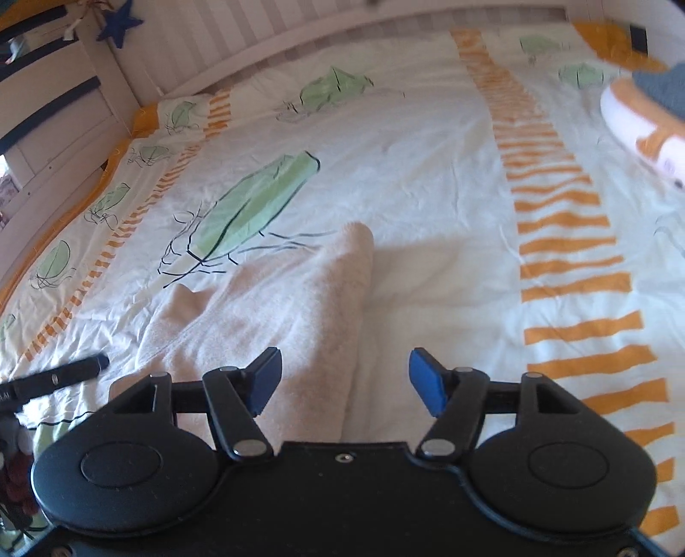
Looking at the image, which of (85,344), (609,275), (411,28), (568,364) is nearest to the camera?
(568,364)

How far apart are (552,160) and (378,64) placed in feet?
2.309

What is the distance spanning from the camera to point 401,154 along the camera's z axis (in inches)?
15.91

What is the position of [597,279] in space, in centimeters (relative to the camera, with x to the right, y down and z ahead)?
(19.2, 0.0, 18.9)

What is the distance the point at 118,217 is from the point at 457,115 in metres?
0.848

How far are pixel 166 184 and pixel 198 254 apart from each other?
47.5 centimetres

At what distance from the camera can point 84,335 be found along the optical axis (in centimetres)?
40.2

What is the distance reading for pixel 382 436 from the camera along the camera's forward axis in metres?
0.177

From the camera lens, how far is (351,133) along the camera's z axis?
520 millimetres

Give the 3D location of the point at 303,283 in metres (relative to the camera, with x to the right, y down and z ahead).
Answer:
(-0.031, 0.003, 0.228)

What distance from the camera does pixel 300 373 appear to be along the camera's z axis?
0.589 ft

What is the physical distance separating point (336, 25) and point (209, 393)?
3.716 ft

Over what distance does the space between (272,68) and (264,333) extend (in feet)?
3.300

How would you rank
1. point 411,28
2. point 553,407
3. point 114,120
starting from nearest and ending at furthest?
point 553,407, point 411,28, point 114,120

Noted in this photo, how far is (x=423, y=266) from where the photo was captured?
263mm

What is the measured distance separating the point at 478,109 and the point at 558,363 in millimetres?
459

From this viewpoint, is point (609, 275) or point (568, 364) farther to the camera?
point (609, 275)

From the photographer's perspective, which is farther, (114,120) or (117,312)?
(114,120)

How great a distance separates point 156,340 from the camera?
0.253m

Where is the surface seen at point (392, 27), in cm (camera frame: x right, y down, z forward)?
(15.6, -84.4, 81.6)

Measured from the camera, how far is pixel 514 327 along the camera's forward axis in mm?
196

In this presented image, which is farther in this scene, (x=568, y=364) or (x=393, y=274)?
(x=393, y=274)

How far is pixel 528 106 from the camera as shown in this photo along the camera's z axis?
0.427m
